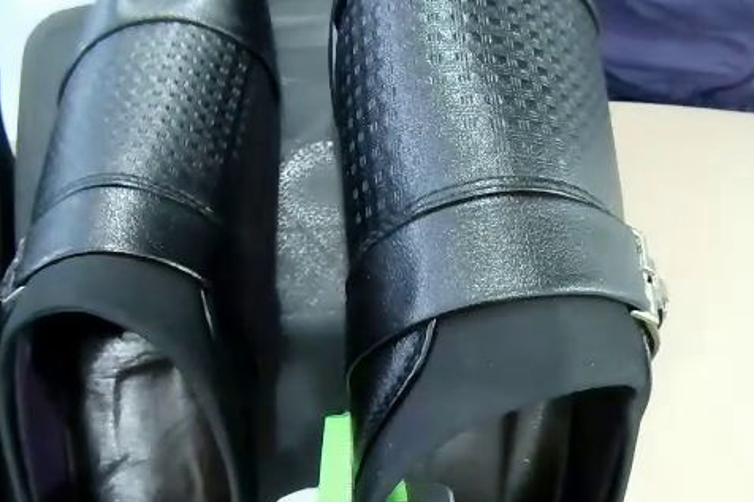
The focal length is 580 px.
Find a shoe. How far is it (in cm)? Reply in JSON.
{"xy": [499, 350], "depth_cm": 9.3}
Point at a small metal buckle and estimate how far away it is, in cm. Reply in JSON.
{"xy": [650, 319], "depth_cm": 10.2}
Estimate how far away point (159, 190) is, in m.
0.14
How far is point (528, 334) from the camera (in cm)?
9.2
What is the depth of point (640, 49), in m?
0.34
